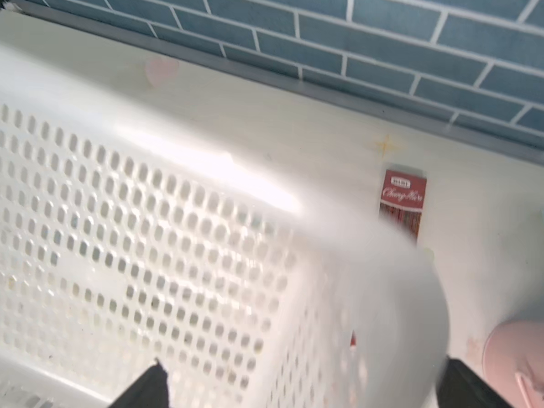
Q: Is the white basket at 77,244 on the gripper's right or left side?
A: Relative to the end effector, the white basket at 77,244 falls on the left.
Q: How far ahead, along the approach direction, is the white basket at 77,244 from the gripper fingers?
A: To be level with the white basket at 77,244, the gripper must still advance 0.119 meters.
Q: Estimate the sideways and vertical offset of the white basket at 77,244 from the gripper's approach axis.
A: In the gripper's own frame, pointing the fingers straight at the white basket at 77,244 calls for a shift of 0.158 meters to the left and 0.039 meters down.
